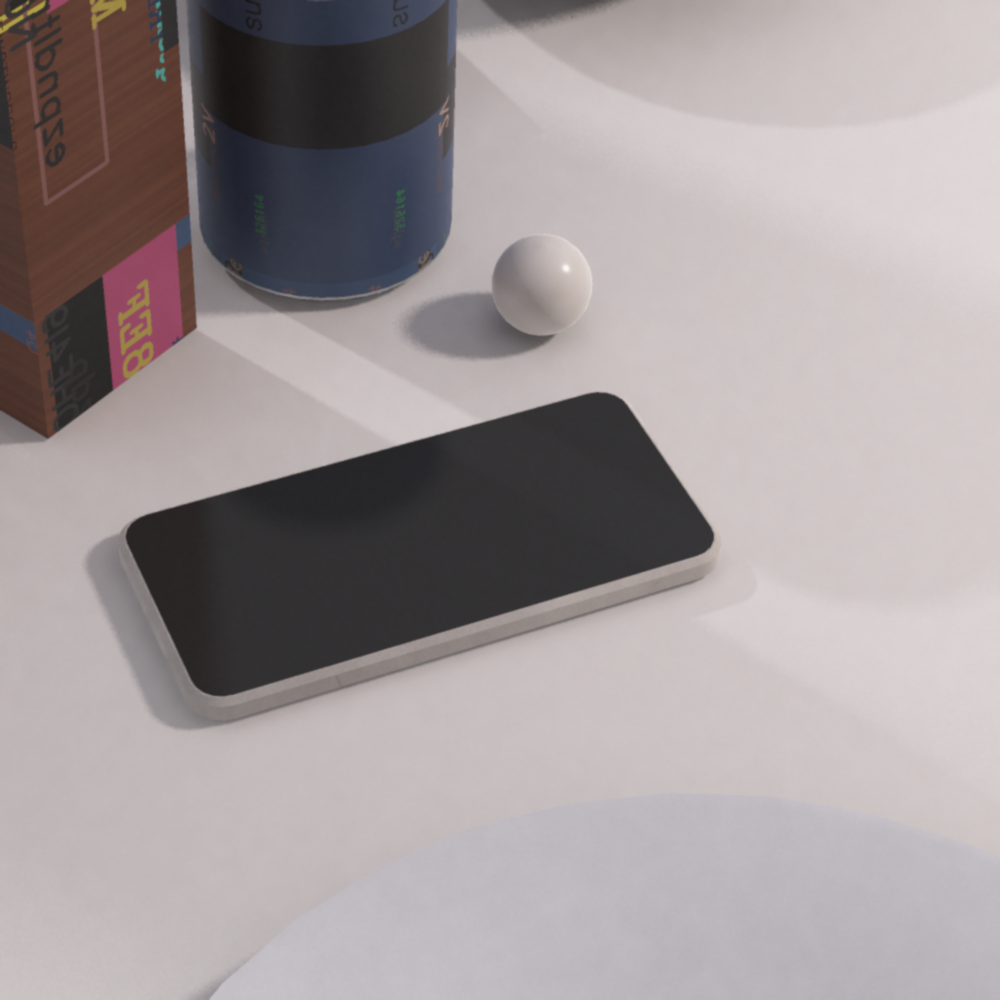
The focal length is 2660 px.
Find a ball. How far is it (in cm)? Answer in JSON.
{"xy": [541, 284], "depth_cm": 73.4}
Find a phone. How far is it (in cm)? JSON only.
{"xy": [413, 553], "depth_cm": 68.0}
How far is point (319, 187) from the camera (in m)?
0.728
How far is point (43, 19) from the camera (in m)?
0.635
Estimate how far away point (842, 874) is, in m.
0.602
